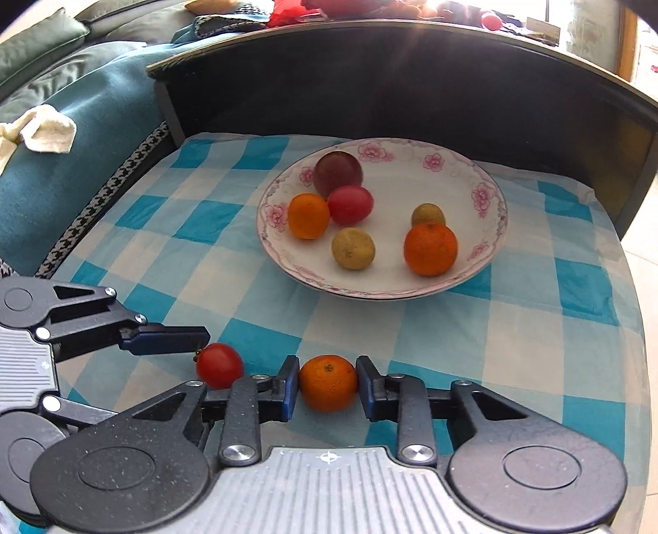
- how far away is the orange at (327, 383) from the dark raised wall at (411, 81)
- A straight line from the dark raised wall at (411, 81) to the orange at (327, 383) would be 0.274 m long.
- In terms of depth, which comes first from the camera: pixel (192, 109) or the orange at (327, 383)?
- Between the orange at (327, 383) and pixel (192, 109), the nearer to the camera turns out to be the orange at (327, 383).
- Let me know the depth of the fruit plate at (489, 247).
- From the lens, the fruit plate at (489, 247) is about 0.169 m away.
